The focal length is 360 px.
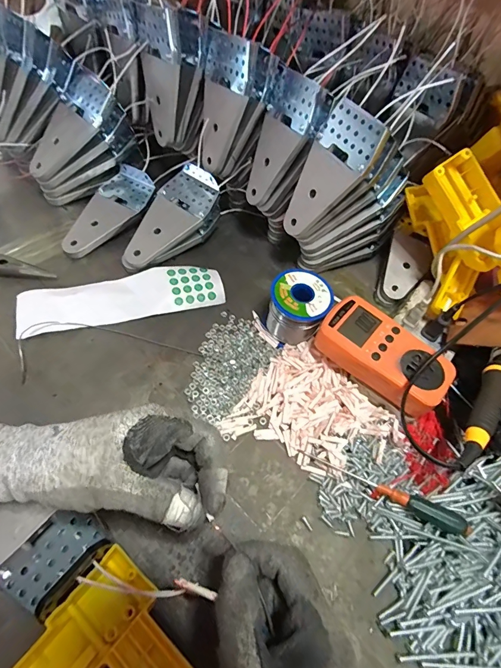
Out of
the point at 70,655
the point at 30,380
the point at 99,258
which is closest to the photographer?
the point at 70,655

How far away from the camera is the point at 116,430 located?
0.736ft

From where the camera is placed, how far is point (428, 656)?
27.5 centimetres

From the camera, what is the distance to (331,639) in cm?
17.8

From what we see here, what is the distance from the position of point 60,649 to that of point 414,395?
0.334 metres

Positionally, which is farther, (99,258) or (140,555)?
(99,258)

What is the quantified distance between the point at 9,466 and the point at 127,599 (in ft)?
0.448

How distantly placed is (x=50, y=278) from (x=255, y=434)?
28.8 centimetres

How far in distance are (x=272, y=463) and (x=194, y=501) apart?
13.4 centimetres

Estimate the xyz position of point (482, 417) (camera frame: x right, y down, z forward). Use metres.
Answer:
(0.191, 0.068, 0.300)

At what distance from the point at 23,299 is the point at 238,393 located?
10.14 inches

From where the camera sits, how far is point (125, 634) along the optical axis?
0.809 ft

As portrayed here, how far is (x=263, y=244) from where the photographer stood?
496mm

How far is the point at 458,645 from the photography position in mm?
281

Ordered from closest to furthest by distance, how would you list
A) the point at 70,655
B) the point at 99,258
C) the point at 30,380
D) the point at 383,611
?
1. the point at 70,655
2. the point at 383,611
3. the point at 30,380
4. the point at 99,258

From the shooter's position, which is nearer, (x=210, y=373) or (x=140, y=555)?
(x=140, y=555)

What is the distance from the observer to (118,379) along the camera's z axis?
1.217ft

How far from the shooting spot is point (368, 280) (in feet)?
1.619

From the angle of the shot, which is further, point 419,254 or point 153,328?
point 419,254

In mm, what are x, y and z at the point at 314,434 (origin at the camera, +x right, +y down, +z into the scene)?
(62, 97, 352)

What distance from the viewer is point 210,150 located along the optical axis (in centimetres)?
43.8

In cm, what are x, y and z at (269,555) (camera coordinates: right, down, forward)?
(1.1, 12.8, 21.1)

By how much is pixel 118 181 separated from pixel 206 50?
188 mm
